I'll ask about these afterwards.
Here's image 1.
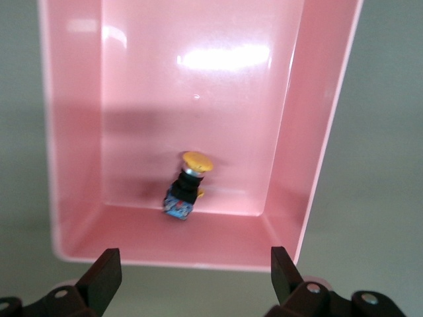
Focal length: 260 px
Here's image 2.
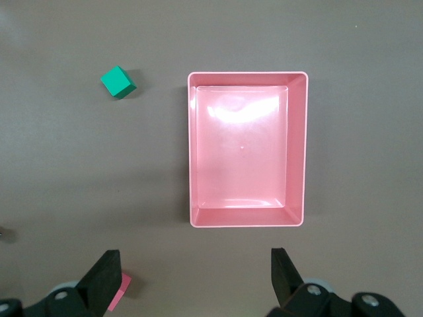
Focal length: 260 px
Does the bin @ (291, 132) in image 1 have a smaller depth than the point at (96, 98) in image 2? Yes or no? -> yes
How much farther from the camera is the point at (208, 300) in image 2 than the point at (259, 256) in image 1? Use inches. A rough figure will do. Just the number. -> 15
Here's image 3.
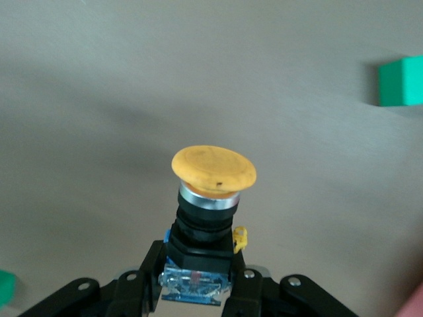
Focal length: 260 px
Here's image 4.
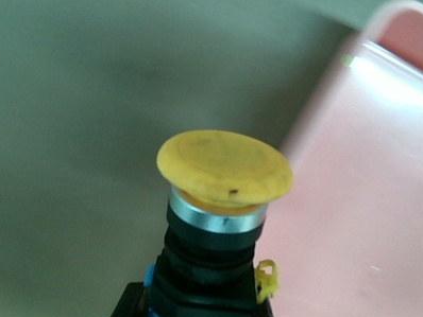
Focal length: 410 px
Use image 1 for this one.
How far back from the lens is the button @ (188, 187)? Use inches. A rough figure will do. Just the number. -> 12
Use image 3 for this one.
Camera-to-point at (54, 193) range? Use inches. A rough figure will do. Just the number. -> 15
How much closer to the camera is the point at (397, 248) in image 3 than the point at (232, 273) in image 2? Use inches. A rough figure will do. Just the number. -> 13
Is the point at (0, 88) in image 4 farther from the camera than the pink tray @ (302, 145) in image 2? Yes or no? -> no
